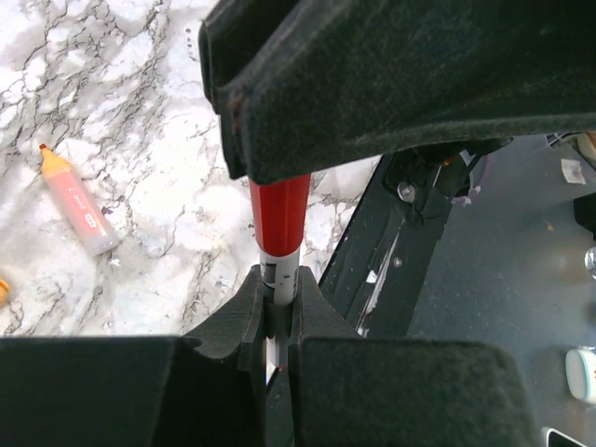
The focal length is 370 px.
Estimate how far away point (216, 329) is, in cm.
8.3
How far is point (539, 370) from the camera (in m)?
0.523
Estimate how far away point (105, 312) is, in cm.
29.9
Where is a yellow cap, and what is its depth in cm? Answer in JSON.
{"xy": [52, 163], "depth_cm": 29.8}
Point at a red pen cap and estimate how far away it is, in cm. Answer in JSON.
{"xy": [277, 202], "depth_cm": 7.2}
